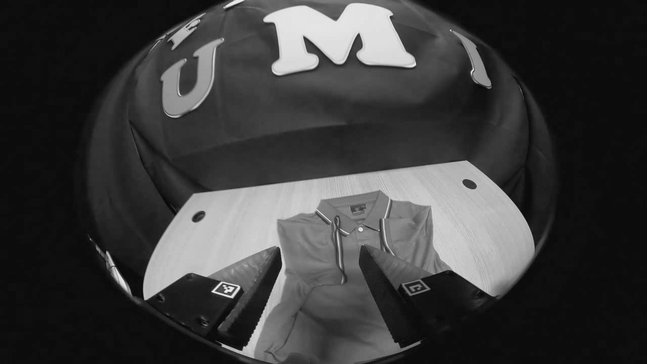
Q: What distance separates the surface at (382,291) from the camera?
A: About 8.0 centimetres.
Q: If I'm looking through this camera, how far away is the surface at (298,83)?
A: About 29.2 centimetres.
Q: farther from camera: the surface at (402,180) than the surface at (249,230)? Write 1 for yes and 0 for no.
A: 1
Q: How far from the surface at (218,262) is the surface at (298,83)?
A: About 46.1 centimetres.
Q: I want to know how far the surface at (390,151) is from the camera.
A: About 39.5 centimetres.
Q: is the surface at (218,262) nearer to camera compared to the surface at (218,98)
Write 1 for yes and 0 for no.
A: 1
